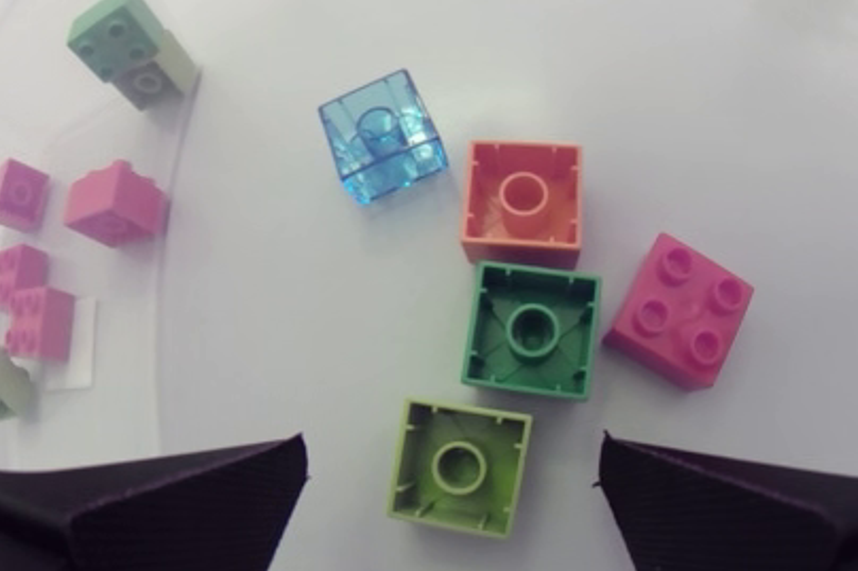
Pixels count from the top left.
What's the camera's distance to the green brick at [464, 442]? Round it. Spell it out. twelve centimetres
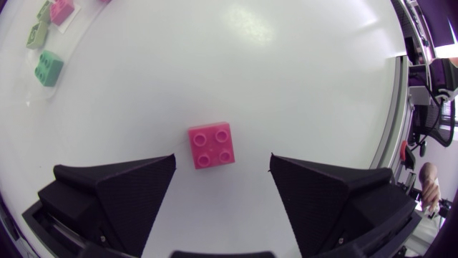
What's the camera's distance to the pink brick at [210, 138]? Round it. Spell it out. twelve centimetres
